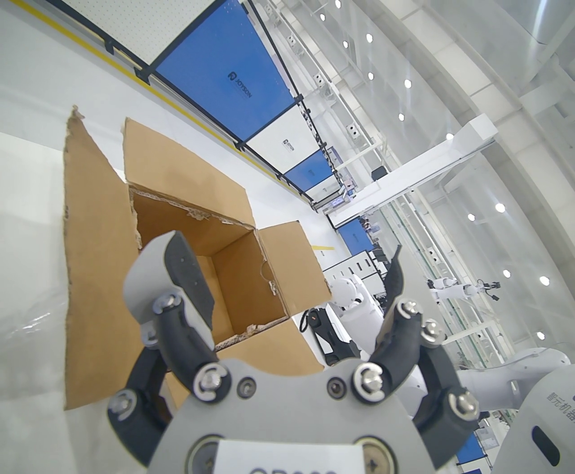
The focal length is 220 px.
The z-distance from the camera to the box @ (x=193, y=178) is 38.7 centimeters.
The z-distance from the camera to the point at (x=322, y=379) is 6.0 centimeters.
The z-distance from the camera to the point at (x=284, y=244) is 53.3 centimeters.
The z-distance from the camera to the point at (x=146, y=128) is 33.1 centimeters.
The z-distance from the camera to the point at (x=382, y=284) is 290.4 centimeters.
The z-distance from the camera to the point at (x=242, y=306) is 50.4 centimeters.
